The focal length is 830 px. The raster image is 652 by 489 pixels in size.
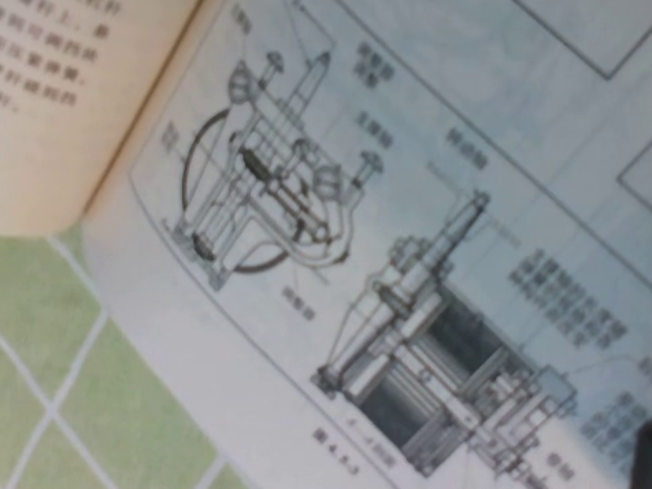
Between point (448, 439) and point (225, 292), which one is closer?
point (448, 439)

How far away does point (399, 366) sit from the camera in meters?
0.142

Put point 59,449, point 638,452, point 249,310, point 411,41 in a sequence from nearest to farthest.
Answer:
point 638,452 → point 411,41 → point 249,310 → point 59,449

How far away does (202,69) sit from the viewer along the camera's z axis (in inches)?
6.15

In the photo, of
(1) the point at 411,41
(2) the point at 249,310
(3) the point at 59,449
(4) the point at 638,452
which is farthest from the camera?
(3) the point at 59,449

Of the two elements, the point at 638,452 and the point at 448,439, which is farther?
the point at 448,439

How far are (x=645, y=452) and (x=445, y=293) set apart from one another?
0.040 meters

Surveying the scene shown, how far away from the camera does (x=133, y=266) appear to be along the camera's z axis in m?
0.174

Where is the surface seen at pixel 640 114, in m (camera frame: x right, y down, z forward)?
(0.044, -0.018, 0.115)

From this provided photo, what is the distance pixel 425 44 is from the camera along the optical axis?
5.10 inches

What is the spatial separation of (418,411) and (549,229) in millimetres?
40

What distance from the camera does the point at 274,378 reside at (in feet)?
0.517

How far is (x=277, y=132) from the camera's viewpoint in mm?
147

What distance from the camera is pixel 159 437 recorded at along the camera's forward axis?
20.4 centimetres

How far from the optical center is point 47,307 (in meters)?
0.220

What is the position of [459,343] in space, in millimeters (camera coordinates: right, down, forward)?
(22, 16, 135)

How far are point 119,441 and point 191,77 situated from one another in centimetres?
10.2

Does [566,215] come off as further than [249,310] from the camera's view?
No

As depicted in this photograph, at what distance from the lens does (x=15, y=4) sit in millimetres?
155

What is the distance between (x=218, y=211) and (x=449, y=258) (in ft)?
0.156

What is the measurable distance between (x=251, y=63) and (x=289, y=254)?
3.4 centimetres

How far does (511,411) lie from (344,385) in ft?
0.103

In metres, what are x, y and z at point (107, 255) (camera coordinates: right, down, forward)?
(-0.046, 0.002, 0.180)
